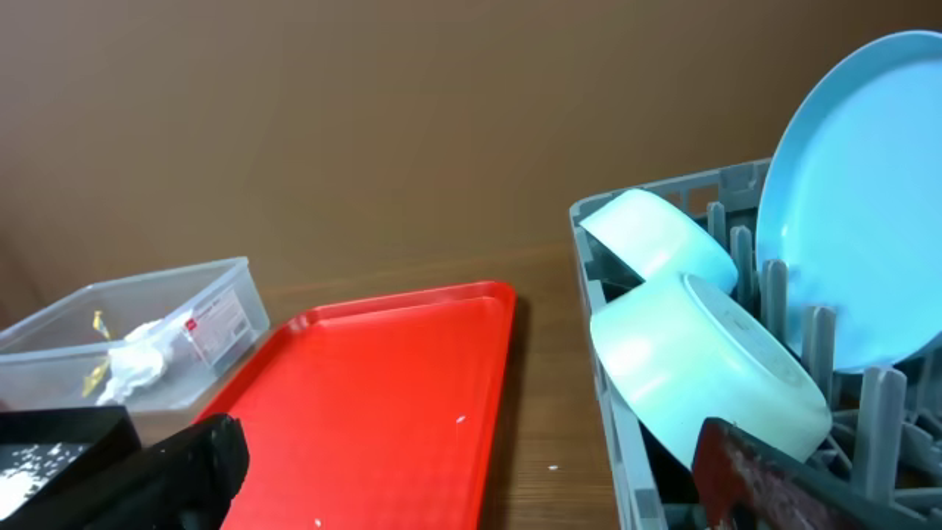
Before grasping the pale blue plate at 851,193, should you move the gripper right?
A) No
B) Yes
B
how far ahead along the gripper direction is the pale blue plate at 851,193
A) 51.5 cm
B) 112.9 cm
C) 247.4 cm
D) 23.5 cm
D
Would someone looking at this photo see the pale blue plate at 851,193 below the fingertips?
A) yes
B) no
B
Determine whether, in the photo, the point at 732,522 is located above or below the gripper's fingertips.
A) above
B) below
B
